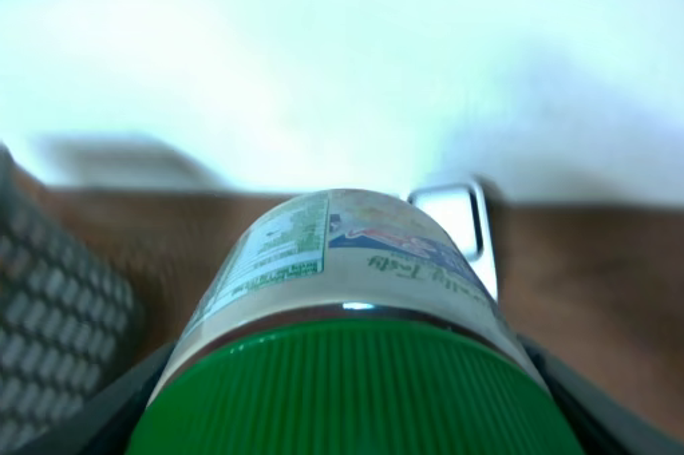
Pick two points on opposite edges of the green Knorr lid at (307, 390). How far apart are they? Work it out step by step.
Real size: about 5.4 cm
Opposite edges: (165, 390), (542, 390)
Apparent size = 542 - 165 = 377 px
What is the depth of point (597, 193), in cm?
47.7
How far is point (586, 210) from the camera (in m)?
0.489
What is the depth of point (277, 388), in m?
0.051
